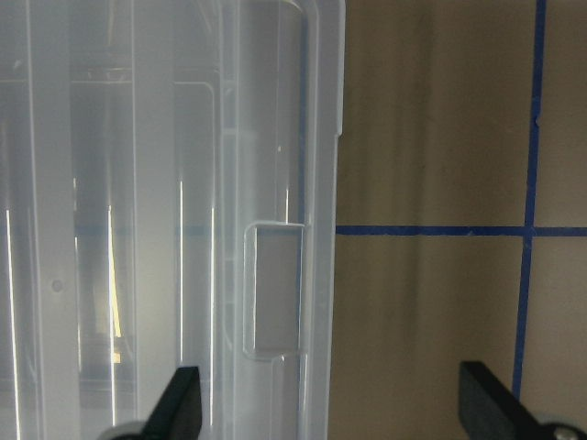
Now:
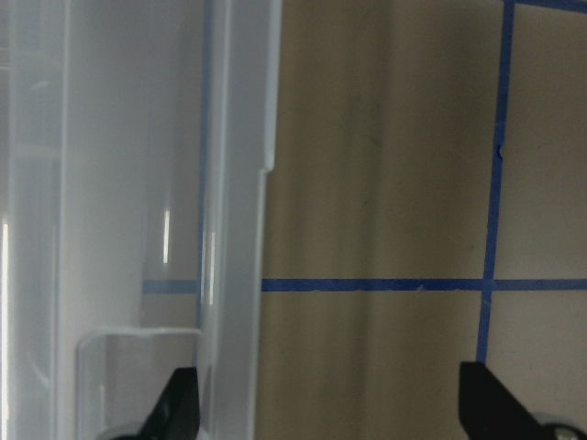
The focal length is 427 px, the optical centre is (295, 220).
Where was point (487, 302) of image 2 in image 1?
[528, 245]
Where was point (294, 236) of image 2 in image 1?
[367, 194]
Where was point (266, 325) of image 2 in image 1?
[347, 261]
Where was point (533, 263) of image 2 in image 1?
[569, 213]
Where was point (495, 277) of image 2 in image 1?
[535, 225]
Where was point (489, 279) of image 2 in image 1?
[529, 226]
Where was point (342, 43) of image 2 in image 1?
[401, 45]
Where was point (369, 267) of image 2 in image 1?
[426, 217]
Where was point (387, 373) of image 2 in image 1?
[443, 301]
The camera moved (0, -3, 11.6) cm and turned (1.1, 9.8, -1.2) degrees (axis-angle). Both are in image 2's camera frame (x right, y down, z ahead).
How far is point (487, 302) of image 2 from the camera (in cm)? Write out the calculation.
In image 1: (528, 245)
Lens distortion: small
With the camera's turn undone = (528, 245) rotated by (-1.1, -9.8, 1.2) degrees = (440, 255)
Disparity in x = 440 - 487 = -47 px
Pixels from centre = 440 - 295 = 145 px
Depth = (focal length × move right - pixels from centre × move ahead) / disparity = (427 × 0 - 145 × 11.6) / (-47) = (0 - 1682) / (-47) = -1682 / (-47) = 35.8 cm
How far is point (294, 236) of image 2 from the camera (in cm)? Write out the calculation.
In image 1: (367, 194)
Lens distortion: small
With the camera's turn undone = (367, 194) rotated by (-1.1, -9.8, 1.2) degrees = (294, 203)
Disparity in y = 203 - 236 = -33 px
Pixels from centre = 203 - 220 = -17 px
Depth = (focal length × move down - pixels from centre × move ahead) / disparity = (427 × (-3) - (-17) × 11.6) / (-33) = (-1281 - (-197.2)) / (-33) = -1083.8 / (-33) = 32.8 cm
